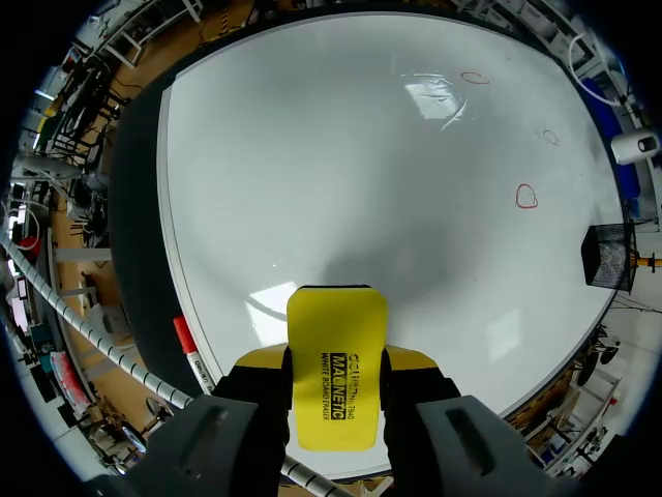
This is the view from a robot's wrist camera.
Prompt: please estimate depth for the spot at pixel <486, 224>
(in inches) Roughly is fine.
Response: 6 inches

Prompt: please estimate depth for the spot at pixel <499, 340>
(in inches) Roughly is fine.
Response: 6 inches

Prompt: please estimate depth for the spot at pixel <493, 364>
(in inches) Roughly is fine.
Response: 6 inches

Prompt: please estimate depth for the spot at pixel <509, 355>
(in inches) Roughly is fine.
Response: 6 inches

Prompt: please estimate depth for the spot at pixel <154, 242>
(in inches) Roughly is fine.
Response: 7 inches

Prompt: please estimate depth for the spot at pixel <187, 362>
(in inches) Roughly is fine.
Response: 7 inches

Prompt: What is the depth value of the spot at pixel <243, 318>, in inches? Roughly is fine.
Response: 6 inches

